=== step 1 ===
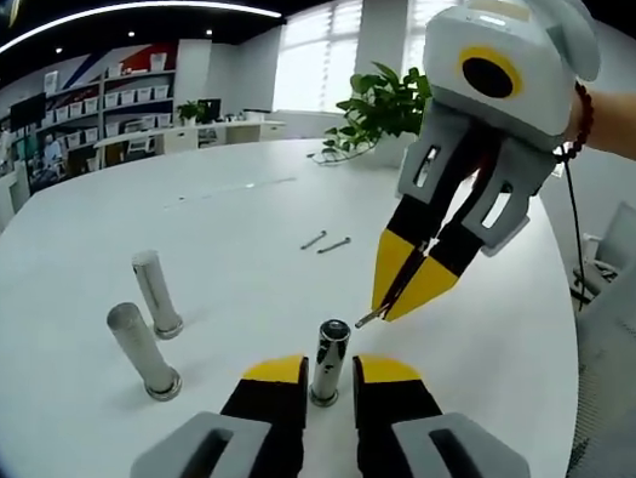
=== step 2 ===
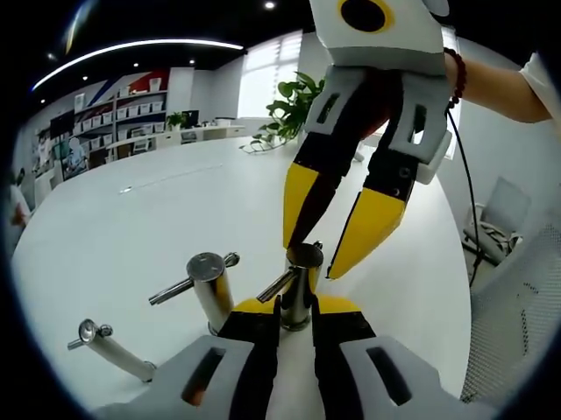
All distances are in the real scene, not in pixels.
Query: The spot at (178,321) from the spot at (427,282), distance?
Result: The distance is about 241 mm.
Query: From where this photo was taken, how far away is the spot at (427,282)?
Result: Approximately 155 mm.
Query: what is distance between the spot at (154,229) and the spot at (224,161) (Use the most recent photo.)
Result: Close to 361 mm.
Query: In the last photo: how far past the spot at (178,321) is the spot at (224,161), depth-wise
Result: Something like 405 mm.
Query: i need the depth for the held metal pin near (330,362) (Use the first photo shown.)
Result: The held metal pin near (330,362) sits about 116 mm away.
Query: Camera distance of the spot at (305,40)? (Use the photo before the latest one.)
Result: Estimated at 3024 mm.
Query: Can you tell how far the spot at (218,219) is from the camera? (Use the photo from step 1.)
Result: About 344 mm from the camera.
